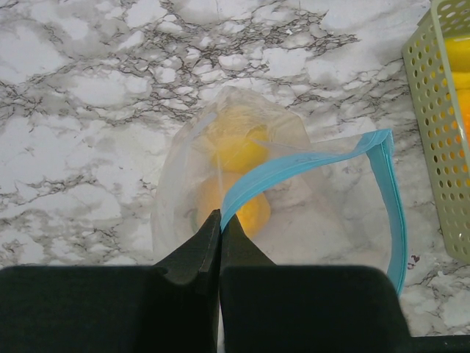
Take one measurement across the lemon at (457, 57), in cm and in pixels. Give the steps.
Physical size: about 3.5 cm
Opposite edges: (457, 37), (457, 70)
Apparent size = 70 - 37 = 33 px
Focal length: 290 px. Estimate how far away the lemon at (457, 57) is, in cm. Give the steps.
Depth = focal length * physical size / apparent size = 290 * 3.5 / 33 = 30.8 cm
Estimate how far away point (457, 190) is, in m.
0.300
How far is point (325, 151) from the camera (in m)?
0.363
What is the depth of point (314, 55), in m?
0.375
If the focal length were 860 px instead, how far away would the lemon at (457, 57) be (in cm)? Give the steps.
Depth = focal length * physical size / apparent size = 860 * 3.5 / 33 = 91.2 cm
